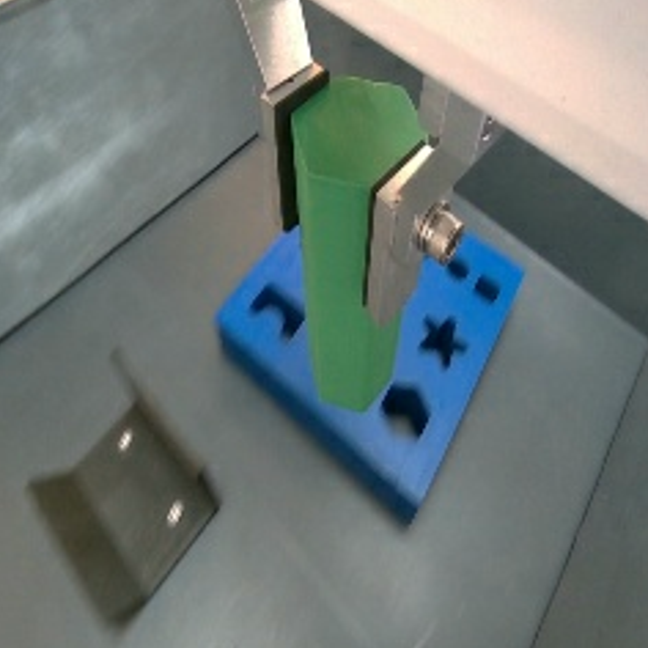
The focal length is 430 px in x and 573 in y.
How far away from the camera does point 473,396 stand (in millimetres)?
438

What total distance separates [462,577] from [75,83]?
0.558m

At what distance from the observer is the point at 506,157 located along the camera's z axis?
501 millimetres

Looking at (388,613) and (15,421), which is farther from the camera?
(15,421)

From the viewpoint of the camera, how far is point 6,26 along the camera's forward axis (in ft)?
1.477

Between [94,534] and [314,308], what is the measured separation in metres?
0.312

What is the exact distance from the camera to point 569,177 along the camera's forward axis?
1.522 feet

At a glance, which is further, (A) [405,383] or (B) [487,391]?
(B) [487,391]

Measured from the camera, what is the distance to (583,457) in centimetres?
41.3

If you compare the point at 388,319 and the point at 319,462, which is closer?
the point at 388,319

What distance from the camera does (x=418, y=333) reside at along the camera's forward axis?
0.411 meters

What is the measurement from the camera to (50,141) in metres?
0.472

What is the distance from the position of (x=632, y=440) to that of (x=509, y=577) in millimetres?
161

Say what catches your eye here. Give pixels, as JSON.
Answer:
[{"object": "board", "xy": [391, 396]}]

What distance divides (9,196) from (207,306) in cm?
22.4

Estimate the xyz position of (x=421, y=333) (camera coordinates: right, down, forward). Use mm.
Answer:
(93, 7, 411)

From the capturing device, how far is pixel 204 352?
453mm

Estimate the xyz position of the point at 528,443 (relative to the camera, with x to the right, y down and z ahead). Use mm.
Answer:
(201, 88, 417)
